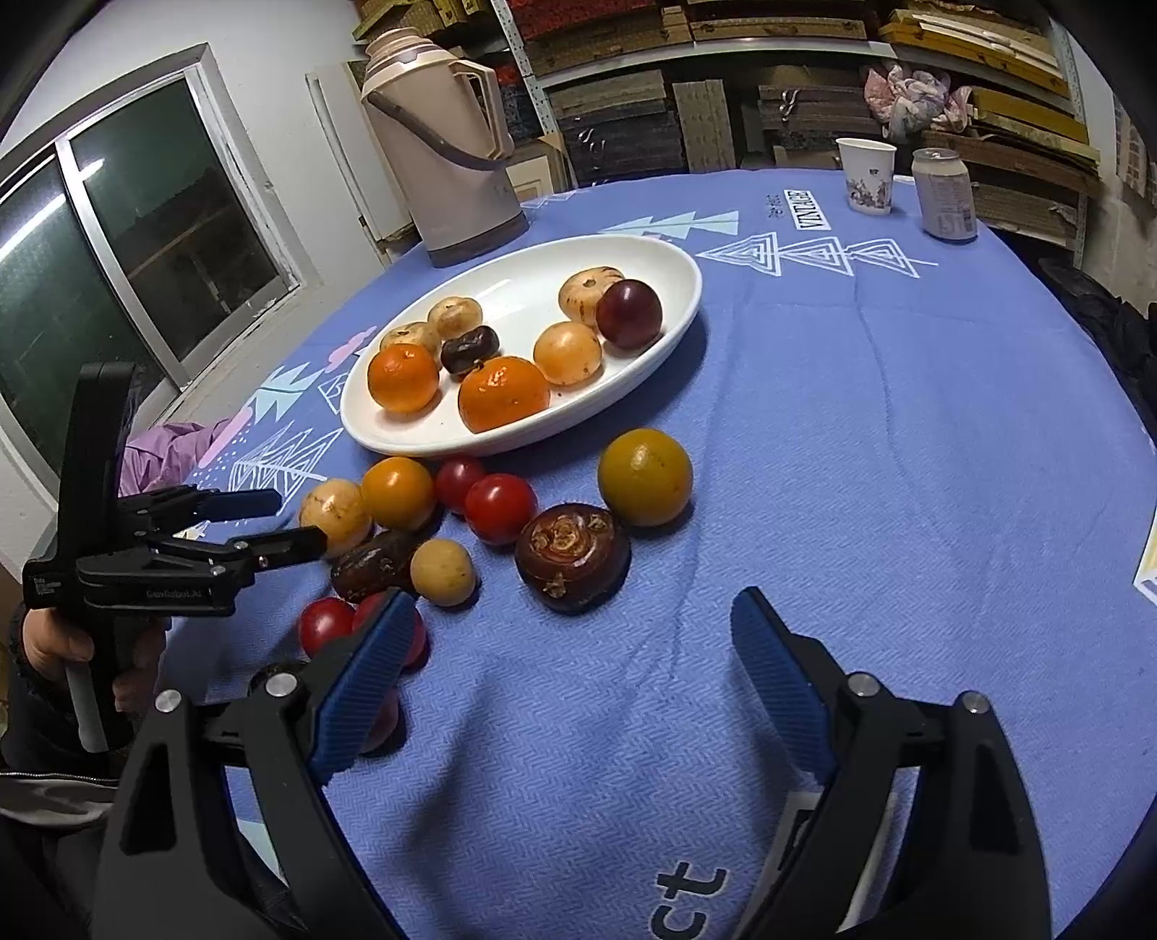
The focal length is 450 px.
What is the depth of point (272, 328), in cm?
115.2
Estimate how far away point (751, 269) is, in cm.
30.5
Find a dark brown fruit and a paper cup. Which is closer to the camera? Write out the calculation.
Dark brown fruit: at (572, 553), depth ~ 15.5 cm
Paper cup: at (869, 161), depth ~ 29.7 cm
Depths: 15.5 < 29.7
Answer: dark brown fruit
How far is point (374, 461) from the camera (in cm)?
27.2
